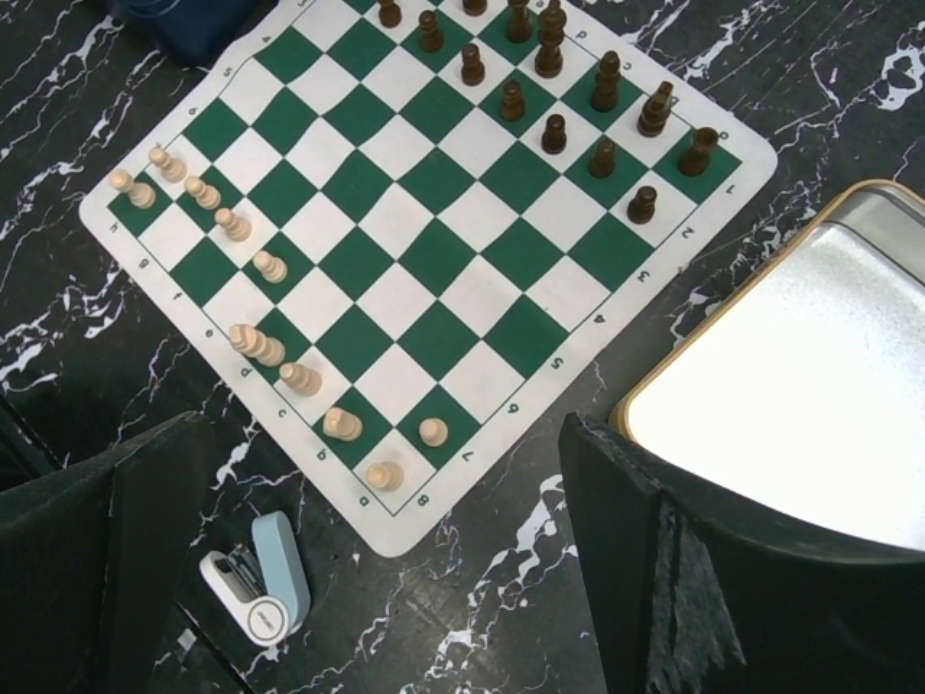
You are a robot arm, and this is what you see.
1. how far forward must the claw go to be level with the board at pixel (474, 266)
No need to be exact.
approximately 205mm
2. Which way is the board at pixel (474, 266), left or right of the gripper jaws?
right
